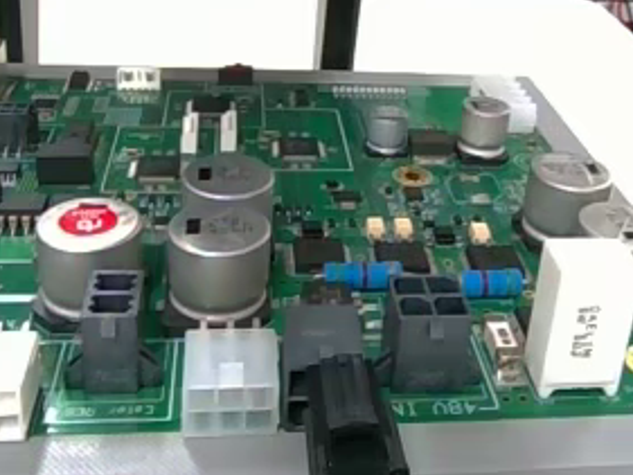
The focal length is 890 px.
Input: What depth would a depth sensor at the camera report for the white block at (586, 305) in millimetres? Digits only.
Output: 141
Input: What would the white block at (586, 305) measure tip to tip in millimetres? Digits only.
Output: 26
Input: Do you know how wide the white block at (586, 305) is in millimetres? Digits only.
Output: 16
